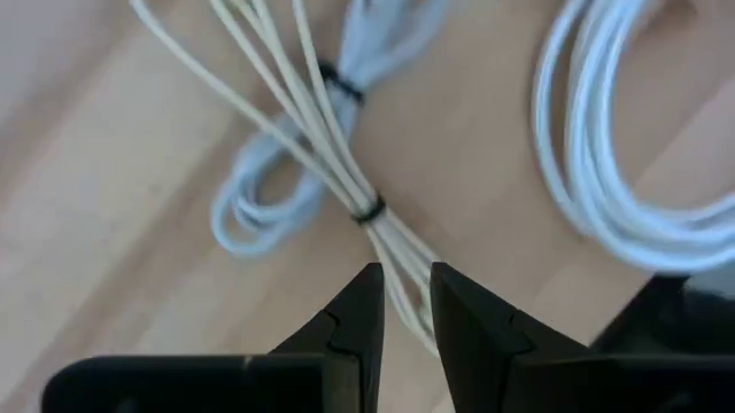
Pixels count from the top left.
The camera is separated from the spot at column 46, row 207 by 0.121 metres.
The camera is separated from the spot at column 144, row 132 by 0.121 metres.
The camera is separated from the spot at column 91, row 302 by 0.131 metres.
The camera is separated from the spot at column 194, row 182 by 0.128 metres.
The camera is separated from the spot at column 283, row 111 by 0.127 metres.
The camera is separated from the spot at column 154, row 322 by 0.137 metres.
